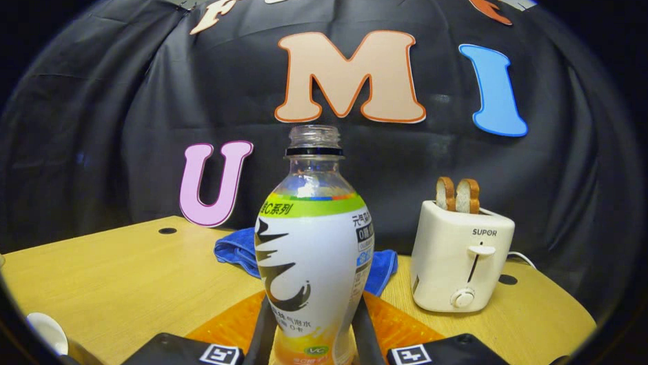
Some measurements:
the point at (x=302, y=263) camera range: 0.081 metres
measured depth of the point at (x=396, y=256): 0.423 metres
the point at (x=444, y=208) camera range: 0.304 metres
